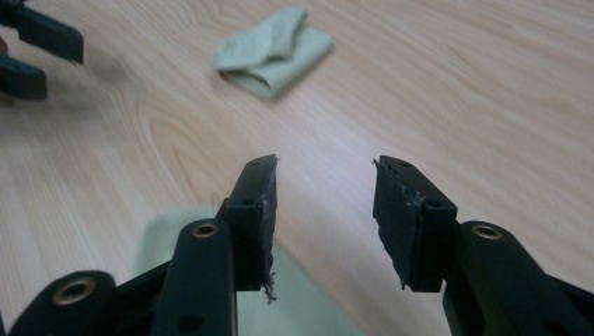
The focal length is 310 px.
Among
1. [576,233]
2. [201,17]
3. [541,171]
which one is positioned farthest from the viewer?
[201,17]

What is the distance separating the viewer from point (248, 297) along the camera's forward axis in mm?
160

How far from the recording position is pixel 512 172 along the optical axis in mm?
189

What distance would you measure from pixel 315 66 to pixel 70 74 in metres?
0.218

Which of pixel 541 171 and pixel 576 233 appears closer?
pixel 576 233

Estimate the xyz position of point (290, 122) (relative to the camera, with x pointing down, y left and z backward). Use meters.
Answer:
(-0.034, 0.004, -0.223)

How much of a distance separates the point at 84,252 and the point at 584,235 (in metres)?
0.284

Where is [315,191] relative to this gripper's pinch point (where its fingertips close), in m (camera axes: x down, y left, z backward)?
(0.006, -0.004, -0.079)

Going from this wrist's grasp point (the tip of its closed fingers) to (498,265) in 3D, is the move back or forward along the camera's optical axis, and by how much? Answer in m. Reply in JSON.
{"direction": "back", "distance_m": 0.053}

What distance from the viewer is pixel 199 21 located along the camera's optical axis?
0.301 meters

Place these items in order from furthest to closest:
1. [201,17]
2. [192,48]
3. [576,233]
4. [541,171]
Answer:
[201,17] → [192,48] → [541,171] → [576,233]

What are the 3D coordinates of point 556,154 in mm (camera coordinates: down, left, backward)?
(-9, -167, -193)

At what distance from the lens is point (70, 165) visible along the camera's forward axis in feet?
0.702

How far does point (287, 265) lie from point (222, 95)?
0.145m

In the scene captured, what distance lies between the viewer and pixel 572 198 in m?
0.177

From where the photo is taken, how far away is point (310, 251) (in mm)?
171

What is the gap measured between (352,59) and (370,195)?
12.8 centimetres

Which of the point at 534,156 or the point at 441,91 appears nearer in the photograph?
the point at 534,156

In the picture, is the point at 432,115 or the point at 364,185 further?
the point at 432,115

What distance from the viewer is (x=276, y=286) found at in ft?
0.531

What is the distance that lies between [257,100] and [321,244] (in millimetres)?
124

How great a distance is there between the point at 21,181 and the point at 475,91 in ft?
1.091

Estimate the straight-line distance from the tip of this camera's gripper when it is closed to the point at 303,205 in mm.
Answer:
76

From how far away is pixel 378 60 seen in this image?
0.827 feet

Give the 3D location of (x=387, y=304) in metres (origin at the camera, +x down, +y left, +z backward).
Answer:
(0.069, -0.047, -0.154)

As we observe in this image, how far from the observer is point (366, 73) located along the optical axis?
245 millimetres

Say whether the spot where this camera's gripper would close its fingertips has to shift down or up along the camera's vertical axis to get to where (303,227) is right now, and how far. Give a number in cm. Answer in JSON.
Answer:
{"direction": "down", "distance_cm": 2.6}
